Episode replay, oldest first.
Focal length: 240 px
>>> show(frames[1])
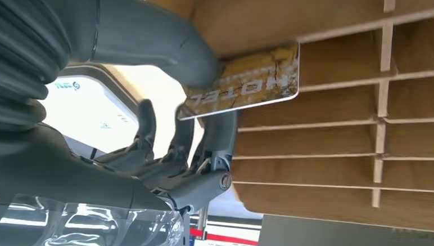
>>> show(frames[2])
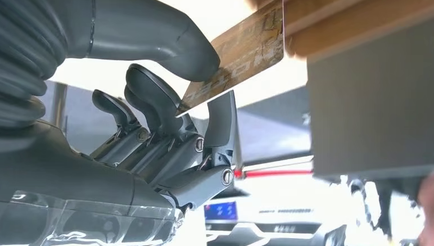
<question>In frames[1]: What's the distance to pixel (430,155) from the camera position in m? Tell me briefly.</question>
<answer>Roughly 0.128 m.</answer>
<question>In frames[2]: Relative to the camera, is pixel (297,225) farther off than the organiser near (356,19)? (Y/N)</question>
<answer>Y</answer>
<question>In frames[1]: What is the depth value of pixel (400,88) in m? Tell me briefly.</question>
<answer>Roughly 0.127 m from the viewpoint.</answer>
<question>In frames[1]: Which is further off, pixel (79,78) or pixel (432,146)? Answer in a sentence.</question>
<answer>Pixel (79,78) sits farther back.</answer>
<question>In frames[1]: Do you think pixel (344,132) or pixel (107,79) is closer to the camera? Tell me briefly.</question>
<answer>pixel (344,132)</answer>
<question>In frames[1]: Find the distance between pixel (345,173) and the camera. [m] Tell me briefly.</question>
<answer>Around 0.162 m.</answer>
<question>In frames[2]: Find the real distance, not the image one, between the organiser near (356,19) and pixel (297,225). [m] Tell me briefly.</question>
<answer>Looks like 3.385 m.</answer>
